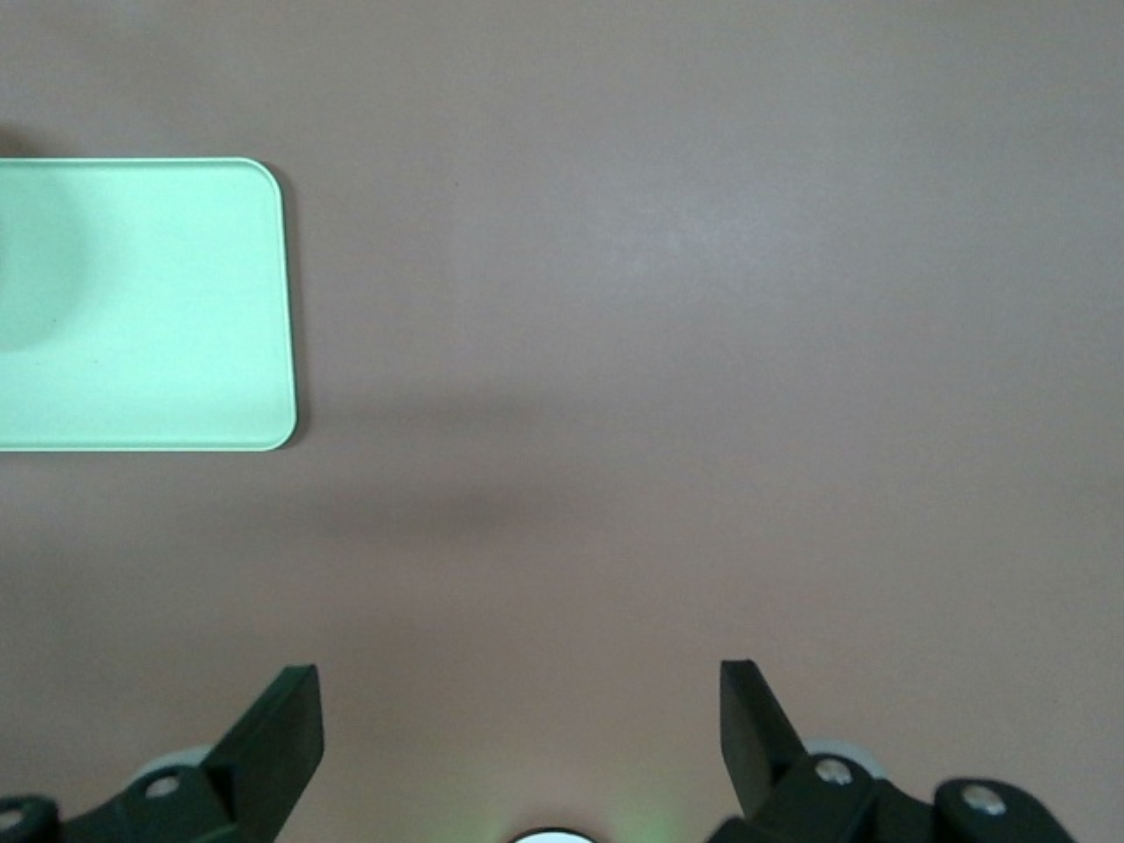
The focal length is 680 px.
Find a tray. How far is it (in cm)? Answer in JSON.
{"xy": [146, 341], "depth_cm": 63.2}
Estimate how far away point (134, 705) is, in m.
0.70
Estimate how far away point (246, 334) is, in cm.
63.1
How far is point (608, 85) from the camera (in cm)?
59.2
